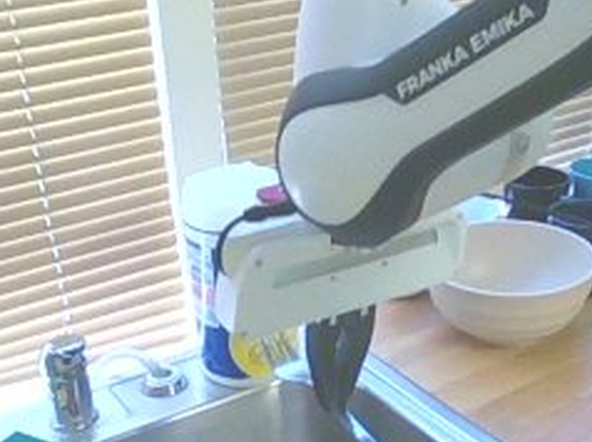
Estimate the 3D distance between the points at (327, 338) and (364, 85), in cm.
28.6
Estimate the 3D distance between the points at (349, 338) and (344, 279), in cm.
6.3
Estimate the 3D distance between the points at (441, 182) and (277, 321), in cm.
21.7
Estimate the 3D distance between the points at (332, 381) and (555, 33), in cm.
40.1
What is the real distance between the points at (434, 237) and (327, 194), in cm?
23.7
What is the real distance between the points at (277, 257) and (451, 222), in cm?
14.7
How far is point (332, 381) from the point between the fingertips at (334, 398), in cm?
3.2
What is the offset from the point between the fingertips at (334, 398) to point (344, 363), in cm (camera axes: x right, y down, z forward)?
0.7, -3.1, -2.4
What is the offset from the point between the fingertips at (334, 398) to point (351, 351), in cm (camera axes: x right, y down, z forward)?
1.2, -4.2, -3.0
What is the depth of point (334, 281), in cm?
70.8
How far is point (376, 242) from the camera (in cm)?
54.0
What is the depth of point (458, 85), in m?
0.464
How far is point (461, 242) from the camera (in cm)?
75.0
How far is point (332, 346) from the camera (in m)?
0.747
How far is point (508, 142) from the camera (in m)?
0.564
